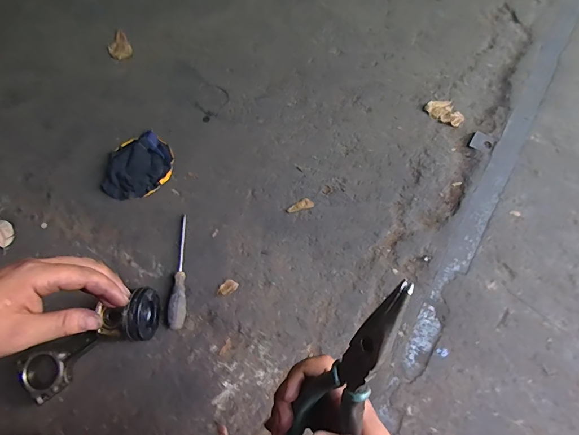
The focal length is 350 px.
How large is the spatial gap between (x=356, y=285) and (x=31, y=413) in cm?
64.7

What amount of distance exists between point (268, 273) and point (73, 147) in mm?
621

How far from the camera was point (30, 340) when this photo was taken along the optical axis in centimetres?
27.8

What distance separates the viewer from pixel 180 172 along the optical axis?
2.730ft

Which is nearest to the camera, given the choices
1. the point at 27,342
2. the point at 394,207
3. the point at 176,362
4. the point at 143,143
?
the point at 27,342

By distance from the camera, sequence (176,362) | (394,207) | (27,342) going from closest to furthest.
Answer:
1. (27,342)
2. (176,362)
3. (394,207)

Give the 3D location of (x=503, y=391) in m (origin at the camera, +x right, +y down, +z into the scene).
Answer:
(0.369, 0.300, 0.603)

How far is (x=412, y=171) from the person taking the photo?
0.793 m

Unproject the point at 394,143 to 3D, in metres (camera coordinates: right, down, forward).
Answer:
(0.249, -0.176, 0.831)

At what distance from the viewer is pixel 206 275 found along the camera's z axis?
0.711m

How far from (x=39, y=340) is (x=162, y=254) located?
47.3cm

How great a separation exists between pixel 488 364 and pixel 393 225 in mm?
303

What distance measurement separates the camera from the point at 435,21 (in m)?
0.994

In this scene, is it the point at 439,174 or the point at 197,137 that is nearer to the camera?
the point at 439,174

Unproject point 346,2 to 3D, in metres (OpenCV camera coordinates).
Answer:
(0.170, -0.644, 1.049)

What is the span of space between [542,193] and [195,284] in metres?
0.760

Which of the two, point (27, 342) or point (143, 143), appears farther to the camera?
point (143, 143)

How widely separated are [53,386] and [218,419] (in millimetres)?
295

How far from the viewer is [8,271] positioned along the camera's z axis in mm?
282

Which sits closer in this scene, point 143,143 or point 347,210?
point 347,210

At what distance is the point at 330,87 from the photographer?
909 millimetres

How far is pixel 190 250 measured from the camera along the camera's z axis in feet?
2.425

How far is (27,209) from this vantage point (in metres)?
0.826
